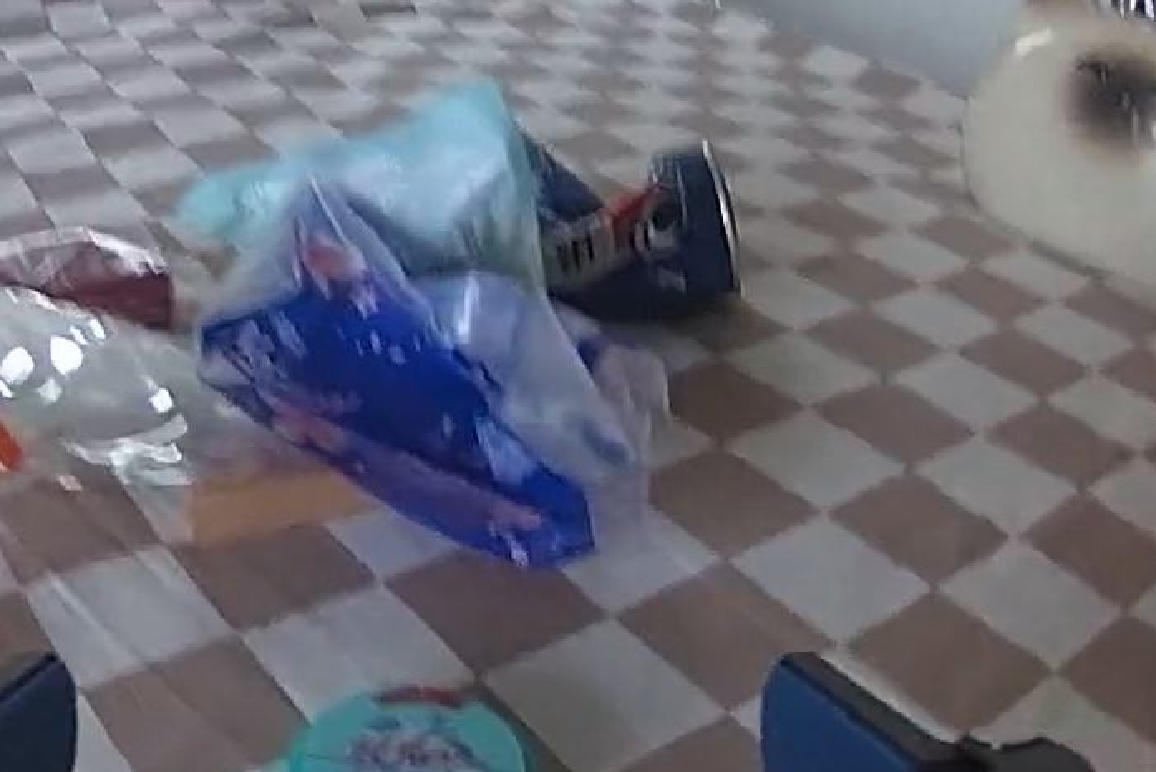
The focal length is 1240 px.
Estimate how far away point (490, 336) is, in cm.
28.0
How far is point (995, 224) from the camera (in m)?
0.50
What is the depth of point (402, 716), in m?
0.23
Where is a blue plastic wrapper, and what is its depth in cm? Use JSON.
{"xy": [483, 412], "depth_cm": 28.0}
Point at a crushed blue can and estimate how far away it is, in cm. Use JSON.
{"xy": [657, 246], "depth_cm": 39.0}
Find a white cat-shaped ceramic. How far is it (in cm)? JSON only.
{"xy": [1155, 156], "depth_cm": 43.4}
